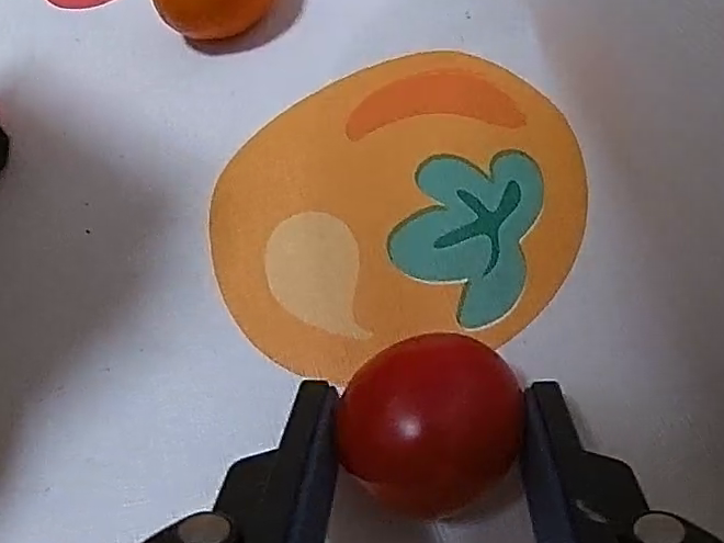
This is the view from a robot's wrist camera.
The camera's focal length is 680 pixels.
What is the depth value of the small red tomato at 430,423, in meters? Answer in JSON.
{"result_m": 0.104}

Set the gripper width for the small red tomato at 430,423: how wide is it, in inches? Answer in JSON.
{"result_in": 1.2}

